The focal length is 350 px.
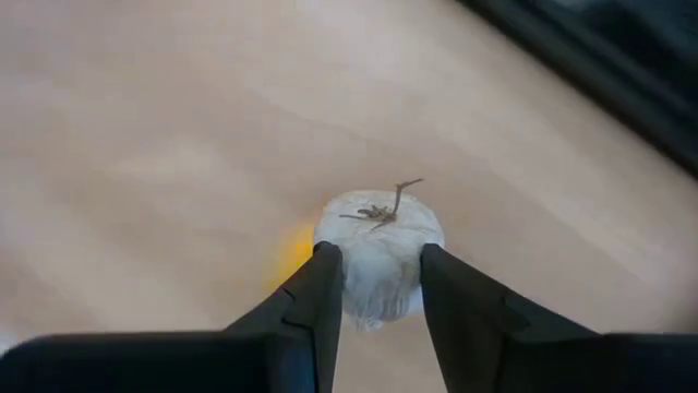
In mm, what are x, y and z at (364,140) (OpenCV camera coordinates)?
(8, -35, 211)

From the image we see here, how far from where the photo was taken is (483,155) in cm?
20.7

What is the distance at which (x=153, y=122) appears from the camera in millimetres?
219

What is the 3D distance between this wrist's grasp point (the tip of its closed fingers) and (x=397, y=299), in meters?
0.01

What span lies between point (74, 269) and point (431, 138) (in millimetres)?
246

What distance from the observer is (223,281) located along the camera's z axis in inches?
8.88

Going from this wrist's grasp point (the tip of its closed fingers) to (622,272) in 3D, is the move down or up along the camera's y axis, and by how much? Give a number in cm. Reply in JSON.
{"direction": "down", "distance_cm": 2.5}

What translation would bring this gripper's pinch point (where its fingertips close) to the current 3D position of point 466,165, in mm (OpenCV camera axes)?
(57, -38, 99)

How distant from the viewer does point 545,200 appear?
206 mm

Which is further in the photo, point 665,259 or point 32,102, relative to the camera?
point 32,102

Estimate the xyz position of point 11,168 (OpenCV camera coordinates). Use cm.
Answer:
(-22.2, -1.9, 22.9)

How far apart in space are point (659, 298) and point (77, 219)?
0.36 meters

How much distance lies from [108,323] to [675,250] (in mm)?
355

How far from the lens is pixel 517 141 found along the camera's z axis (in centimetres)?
20.4

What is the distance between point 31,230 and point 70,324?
0.07 meters

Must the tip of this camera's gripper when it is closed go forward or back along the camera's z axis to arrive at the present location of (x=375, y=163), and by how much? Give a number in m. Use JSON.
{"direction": "forward", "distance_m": 0.102}

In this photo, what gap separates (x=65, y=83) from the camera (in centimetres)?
22.1

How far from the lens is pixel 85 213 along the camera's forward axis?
228 millimetres

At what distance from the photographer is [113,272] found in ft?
0.76

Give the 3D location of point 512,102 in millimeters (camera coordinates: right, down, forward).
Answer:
(92, -55, 203)

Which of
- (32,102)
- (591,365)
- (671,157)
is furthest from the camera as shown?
(32,102)

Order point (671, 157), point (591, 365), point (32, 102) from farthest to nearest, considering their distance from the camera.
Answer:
point (32, 102), point (671, 157), point (591, 365)

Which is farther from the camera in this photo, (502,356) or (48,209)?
(48,209)

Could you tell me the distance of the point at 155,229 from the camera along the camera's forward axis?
0.23 metres

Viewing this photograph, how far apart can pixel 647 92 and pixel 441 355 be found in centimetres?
19.0

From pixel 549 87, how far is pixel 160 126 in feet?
0.76

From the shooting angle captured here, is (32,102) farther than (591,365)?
Yes
